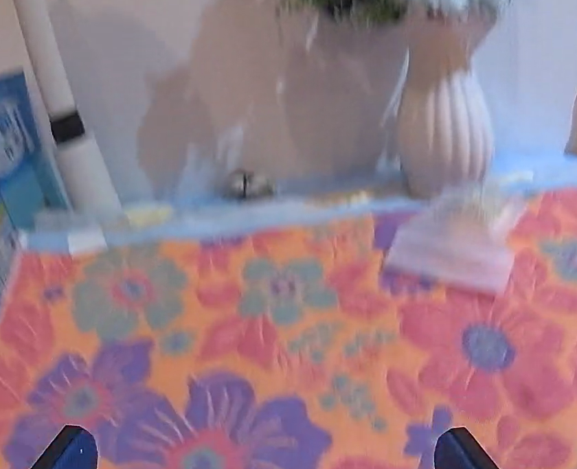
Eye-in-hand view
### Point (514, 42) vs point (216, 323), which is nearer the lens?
point (216, 323)

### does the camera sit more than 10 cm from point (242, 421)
yep

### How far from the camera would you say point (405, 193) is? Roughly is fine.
40 cm

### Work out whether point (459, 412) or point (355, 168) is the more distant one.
point (355, 168)

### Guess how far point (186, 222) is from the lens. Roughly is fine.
38 cm

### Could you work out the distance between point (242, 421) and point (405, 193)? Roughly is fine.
28 cm

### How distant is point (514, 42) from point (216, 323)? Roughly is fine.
45 cm

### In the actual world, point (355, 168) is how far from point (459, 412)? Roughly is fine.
34 cm

